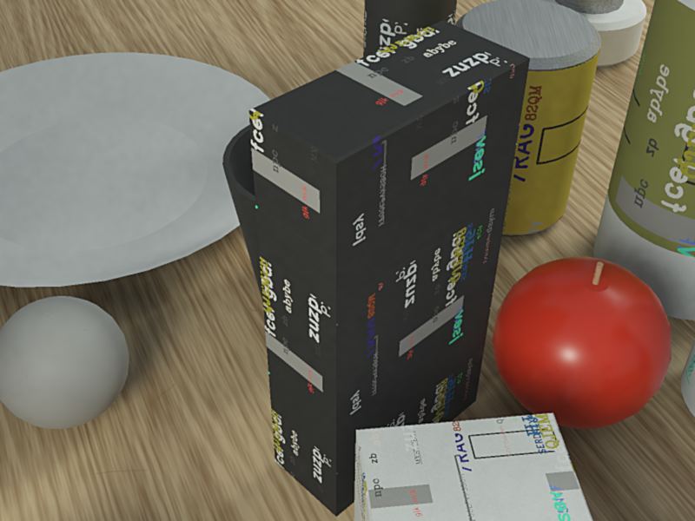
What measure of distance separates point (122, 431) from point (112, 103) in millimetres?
270

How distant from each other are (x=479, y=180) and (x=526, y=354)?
0.090 metres

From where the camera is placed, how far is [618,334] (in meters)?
0.348

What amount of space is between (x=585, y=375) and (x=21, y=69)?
16.73 inches

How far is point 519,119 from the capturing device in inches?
11.96

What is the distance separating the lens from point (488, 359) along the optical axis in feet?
1.385

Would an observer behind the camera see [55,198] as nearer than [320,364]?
No

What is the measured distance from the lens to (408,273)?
0.988 feet

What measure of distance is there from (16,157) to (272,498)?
0.967 feet

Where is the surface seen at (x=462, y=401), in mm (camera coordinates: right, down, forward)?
(51, 62, 391)

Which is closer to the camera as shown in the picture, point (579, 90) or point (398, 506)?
point (398, 506)

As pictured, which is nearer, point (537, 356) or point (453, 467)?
point (453, 467)

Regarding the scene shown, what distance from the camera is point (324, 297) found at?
0.281 m

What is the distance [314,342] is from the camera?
300 millimetres

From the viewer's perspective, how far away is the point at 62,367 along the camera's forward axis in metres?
0.354

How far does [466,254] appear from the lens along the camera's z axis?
1.065ft

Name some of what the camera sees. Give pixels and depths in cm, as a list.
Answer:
- box (381, 242): 27.9 cm

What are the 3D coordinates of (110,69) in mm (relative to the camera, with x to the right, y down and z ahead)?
(-159, -128, 594)
